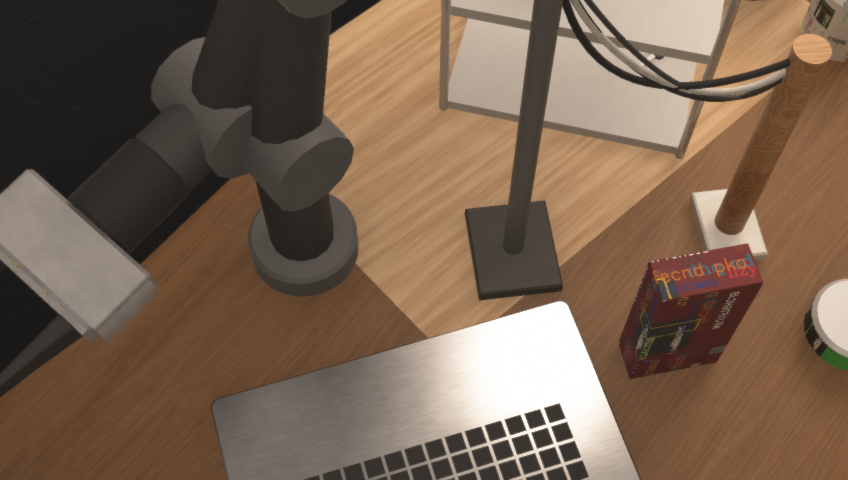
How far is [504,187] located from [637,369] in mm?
241

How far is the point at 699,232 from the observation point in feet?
3.661

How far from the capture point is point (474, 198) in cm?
114.0

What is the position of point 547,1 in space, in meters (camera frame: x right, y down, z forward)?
(0.085, -0.165, 0.769)

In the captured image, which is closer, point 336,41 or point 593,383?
point 593,383

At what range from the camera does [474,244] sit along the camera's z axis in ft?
3.597

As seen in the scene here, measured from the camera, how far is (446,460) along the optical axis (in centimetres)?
99.2

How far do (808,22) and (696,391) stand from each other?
44.8cm

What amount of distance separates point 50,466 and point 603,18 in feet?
2.050

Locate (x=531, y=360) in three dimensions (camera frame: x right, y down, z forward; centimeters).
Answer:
(10.1, 11.3, 104.0)

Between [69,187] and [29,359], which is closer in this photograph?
[29,359]

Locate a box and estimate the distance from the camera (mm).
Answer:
[688,310], 925 mm

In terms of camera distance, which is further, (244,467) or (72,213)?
(244,467)

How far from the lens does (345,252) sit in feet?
3.508

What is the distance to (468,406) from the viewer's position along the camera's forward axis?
101.8 cm

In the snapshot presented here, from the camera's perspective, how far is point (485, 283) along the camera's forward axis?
1.075 metres

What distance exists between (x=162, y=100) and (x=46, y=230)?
0.466 ft

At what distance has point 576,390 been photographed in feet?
3.365
